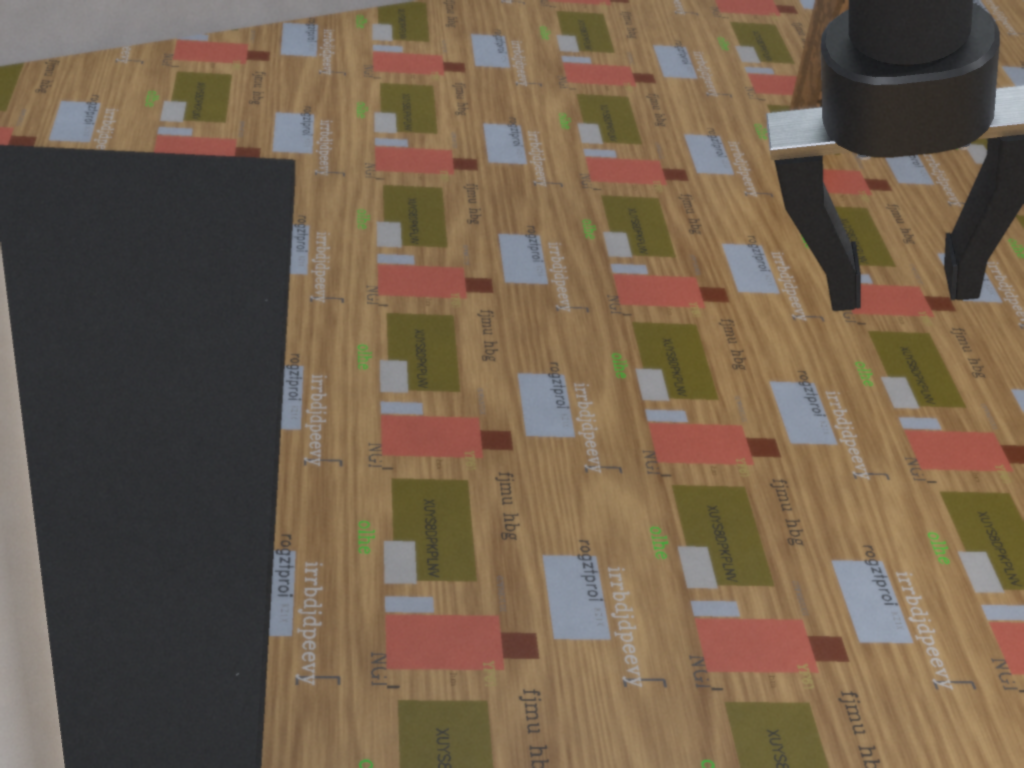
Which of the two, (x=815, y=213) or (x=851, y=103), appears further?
(x=815, y=213)

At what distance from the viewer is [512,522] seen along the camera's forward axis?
184.3 cm

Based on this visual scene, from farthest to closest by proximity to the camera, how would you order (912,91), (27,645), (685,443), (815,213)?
(685,443), (815,213), (912,91), (27,645)

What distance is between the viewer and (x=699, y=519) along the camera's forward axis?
6.174ft

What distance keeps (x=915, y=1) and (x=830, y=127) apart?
63mm

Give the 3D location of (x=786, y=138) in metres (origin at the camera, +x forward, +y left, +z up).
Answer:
(0.557, -0.099, 0.089)

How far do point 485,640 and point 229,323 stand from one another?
2.750ft

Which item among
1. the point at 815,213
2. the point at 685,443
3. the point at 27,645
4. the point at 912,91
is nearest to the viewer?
the point at 27,645

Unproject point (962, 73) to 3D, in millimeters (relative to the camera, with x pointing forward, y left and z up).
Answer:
(512, -150, 103)

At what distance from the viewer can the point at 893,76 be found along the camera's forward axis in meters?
0.52

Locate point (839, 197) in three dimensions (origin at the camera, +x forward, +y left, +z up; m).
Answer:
(2.552, -0.542, 0.309)

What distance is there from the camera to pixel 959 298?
1.994 ft

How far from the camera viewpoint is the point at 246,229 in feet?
3.31

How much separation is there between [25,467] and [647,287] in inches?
79.12

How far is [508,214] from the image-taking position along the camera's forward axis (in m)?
2.40

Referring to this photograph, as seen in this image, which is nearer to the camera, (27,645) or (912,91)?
(27,645)

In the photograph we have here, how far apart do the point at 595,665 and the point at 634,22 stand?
66.62 inches

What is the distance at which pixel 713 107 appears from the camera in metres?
2.77

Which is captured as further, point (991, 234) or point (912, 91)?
point (991, 234)

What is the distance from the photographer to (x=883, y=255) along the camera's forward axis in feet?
7.94

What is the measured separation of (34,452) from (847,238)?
448 millimetres

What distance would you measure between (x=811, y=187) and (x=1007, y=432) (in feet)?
5.34

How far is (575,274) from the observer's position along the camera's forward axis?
2286 mm
